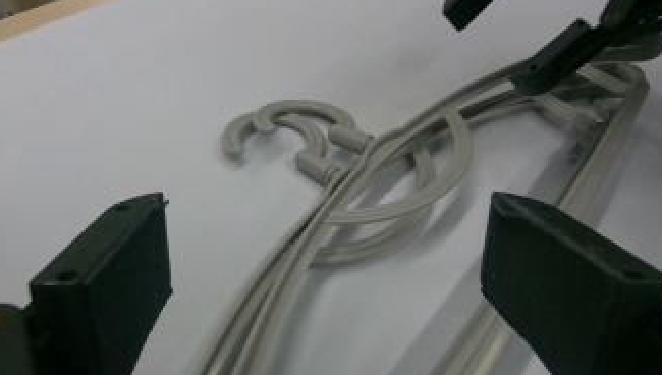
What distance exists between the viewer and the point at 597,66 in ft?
1.048

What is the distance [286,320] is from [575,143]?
226 mm

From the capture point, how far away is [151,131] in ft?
0.936

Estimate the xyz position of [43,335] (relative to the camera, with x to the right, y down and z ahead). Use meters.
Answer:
(-0.043, 0.022, 0.062)

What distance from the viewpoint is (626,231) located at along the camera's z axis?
25.3 centimetres

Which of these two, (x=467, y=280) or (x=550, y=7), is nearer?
(x=467, y=280)

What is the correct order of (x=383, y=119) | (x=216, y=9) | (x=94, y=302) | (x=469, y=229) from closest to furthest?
(x=94, y=302) < (x=469, y=229) < (x=383, y=119) < (x=216, y=9)

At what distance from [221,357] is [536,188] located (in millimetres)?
203

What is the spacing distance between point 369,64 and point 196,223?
0.204 meters

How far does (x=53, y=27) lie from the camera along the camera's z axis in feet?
1.232

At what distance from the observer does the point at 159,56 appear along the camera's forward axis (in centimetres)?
35.2

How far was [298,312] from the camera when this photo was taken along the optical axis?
0.202 meters

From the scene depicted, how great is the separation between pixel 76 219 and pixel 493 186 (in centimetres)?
23.9

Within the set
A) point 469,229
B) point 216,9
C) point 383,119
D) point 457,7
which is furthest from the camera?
point 216,9

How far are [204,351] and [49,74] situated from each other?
270 millimetres

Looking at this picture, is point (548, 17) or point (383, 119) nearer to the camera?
point (383, 119)

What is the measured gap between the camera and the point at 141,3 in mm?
420

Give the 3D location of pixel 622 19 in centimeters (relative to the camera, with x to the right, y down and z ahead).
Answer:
(13.3, -7.7, 21.4)

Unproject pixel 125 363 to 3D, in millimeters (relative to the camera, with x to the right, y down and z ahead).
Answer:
(-36, 31, 73)

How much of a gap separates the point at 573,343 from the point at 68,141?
0.293m

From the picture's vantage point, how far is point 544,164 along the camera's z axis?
28.9 cm

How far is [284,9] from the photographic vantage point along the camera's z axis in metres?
0.428

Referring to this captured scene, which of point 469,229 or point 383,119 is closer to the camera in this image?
point 469,229
